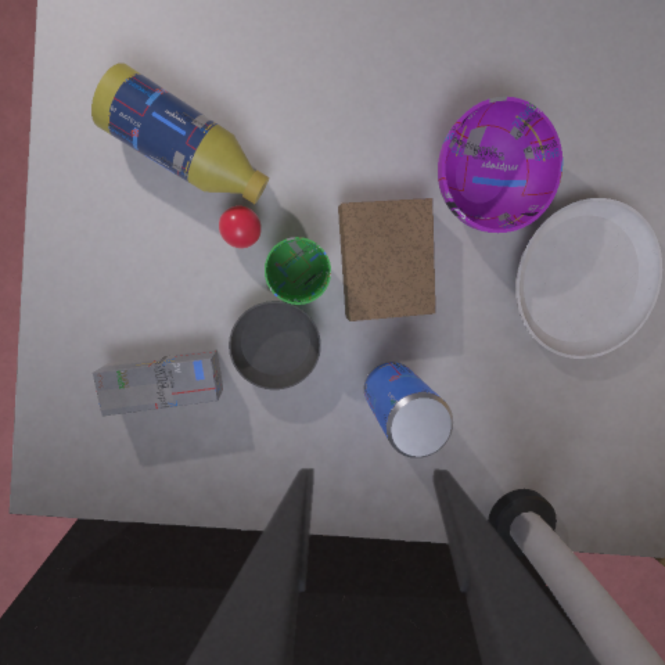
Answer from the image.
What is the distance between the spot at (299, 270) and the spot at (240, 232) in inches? 3 inches
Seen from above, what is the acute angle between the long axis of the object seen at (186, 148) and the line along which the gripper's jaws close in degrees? 31°
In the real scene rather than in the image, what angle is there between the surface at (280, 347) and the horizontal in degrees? 0°
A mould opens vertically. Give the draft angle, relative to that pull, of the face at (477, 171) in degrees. 90°
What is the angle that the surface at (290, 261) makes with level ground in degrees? 0°
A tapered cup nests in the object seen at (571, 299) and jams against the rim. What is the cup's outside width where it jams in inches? 7 inches
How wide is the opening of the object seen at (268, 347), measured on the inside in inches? 4 inches
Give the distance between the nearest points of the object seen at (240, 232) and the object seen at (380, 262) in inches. 3 inches
